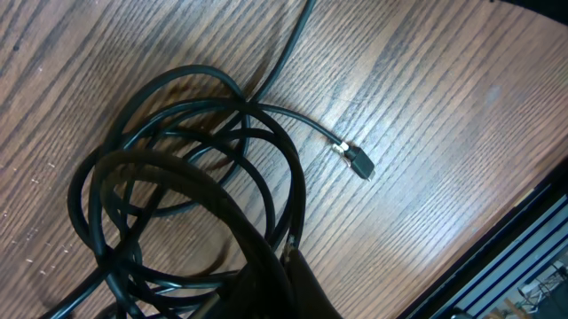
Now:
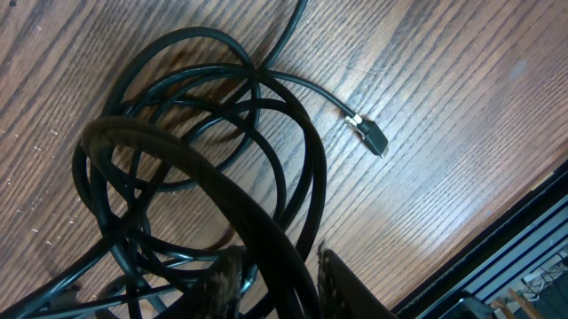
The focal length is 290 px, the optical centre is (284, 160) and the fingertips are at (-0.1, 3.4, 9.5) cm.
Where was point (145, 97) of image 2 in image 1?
[140, 130]
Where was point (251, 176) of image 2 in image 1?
[243, 201]
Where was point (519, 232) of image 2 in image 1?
[505, 248]
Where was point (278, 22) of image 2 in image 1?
[265, 58]
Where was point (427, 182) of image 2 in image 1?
[413, 201]
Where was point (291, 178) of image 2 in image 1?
[282, 202]
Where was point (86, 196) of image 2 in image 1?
[80, 227]
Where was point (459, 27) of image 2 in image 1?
[434, 58]
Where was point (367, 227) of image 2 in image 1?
[358, 247]
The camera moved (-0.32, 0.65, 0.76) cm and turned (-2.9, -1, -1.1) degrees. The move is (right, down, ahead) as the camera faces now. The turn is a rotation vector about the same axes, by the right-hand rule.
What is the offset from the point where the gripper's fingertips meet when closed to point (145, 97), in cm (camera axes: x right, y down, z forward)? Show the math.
In image 1: (140, 130)
Lens distortion: small
Corrected for the turn = (140, 130) rotated by (2.9, 1, 1.1) degrees = (146, 113)
Parallax in y = 113 − 97 = 16 px
Pixels from centre = 113 − 160 = -47 px
Depth = (focal length × move down − pixels from centre × move ahead) / parallax = (290 × 0.65 − (-47) × 0.76) / 16 = (188.5 − (-35.72)) / 16 = 224.22 / 16 = 14.0 cm
Right of the camera = (x − centre x) × depth / focal length = (145 − 284) × 14.0 / 290 = -6.7 cm
Down from the camera = (y − centre y) × depth / focal length = (97 − 160) × 14.0 / 290 = -3.0 cm
Offset = (right, down, depth) − fingertips = (-6.7, -3.0, 14.0) − (-0.1, 3.4, 9.5) = (-6.6, -6.4, 4.5) cm
Between the fingers? no
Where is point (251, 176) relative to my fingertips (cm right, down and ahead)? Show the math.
In image 1: (243, 201)
Lens distortion: small
Corrected for the turn = (243, 201) rotated by (2.9, 1, 1.1) degrees = (248, 185)
Parallax in y = 185 − 176 = 9 px, too small to triangulate
Estimated depth ≈ 17.9 cm
Right of the camera = (x − centre x) × depth / focal length = (251 − 284) × 17.9 / 290 = -2.0 cm
Down from the camera = (y − centre y) × depth / focal length = (176 − 160) × 17.9 / 290 = 1.0 cm
Offset = (right, down, depth) − fingertips = (-2.0, 1.0, 17.9) − (-0.1, 3.4, 9.5) = (-1.9, -2.4, 8.4) cm
Between the fingers? no
